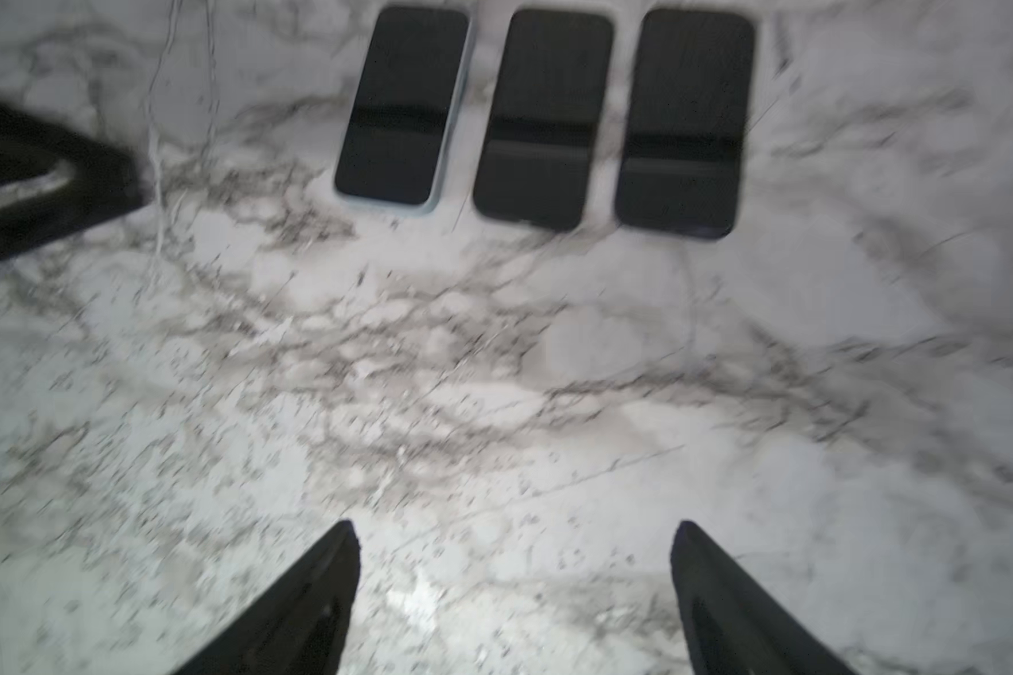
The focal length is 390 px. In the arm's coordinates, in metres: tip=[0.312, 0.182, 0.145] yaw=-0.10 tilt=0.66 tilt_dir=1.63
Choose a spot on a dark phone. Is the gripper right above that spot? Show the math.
Dark phone: pixel (694, 57)
Spot straight below the gripper: (540, 461)
Gap right in the picture ≈ 0.106 m
Gap up in the picture ≈ 0.240 m
Picture right, in the arm's axes = (cos(yaw), sin(yaw)) = (cos(-0.10), sin(-0.10)) = (0.995, -0.100)
Picture up, in the arm's axes = (-sin(yaw), cos(yaw)) = (0.100, 0.995)
Move = gap right · picture right + gap up · picture up = 0.106 · (0.995, -0.100) + 0.240 · (0.100, 0.995) = (0.129, 0.228) m
New position = tip + move = (0.312, 0.182) + (0.129, 0.228) = (0.441, 0.410) m
Length of the move = √(0.129² + 0.228²) = 0.262 m
Lined up (within 0.02 m)? 0.262 ≥ 0.02, so no
